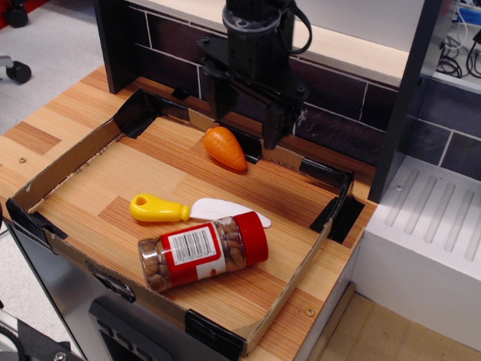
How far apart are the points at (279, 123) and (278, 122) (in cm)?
0.1
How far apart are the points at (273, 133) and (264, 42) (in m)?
0.073
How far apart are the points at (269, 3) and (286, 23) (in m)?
0.034
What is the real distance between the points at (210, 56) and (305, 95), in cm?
9.4
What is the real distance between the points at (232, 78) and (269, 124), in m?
0.049
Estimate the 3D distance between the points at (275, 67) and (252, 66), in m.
0.026
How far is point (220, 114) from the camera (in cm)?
40.2
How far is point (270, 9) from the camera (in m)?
0.299
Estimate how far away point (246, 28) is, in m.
0.300
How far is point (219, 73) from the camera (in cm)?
36.9
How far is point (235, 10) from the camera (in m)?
0.301
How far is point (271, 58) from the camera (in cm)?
33.5
